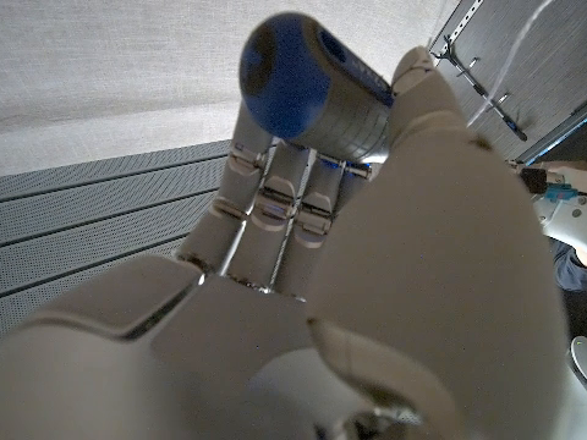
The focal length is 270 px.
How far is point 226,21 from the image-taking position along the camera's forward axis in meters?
0.56

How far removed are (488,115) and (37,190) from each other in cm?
251.4

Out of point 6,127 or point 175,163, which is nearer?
point 6,127

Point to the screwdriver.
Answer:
(312, 80)

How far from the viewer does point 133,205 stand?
146.9 cm

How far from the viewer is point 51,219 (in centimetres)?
134.6

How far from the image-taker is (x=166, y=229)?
1462 mm

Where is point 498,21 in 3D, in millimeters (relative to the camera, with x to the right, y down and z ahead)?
(1217, -1088, 1520)

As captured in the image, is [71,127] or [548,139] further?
[548,139]

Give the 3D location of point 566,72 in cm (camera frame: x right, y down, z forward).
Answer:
(144.2, -71.9, 130.3)

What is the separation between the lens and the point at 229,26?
576mm

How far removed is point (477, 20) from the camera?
5.288ft

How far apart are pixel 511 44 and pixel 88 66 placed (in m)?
2.02

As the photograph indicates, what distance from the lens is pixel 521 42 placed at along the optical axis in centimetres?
144.5

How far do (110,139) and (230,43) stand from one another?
33.6 cm

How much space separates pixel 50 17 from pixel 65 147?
25.5 centimetres

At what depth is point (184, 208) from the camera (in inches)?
60.13

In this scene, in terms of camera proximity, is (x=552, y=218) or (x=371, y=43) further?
(x=371, y=43)
